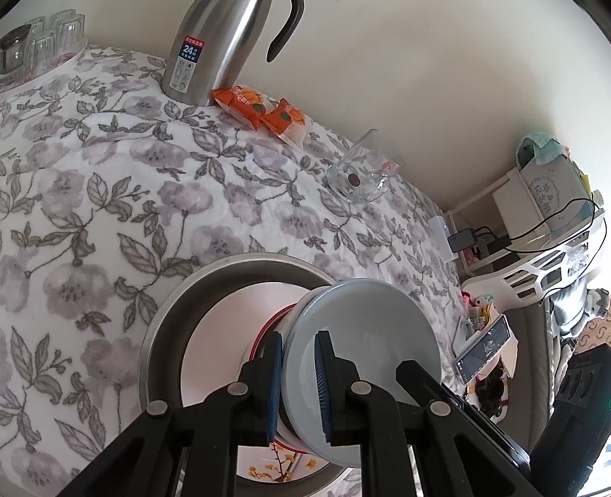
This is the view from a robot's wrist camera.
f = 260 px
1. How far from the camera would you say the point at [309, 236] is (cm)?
about 35.8 cm
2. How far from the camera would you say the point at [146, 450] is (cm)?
about 4.4 cm
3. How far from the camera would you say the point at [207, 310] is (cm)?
about 18.3 cm
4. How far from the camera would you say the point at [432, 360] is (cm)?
about 15.4 cm
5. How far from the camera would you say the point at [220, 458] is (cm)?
about 4.6 cm
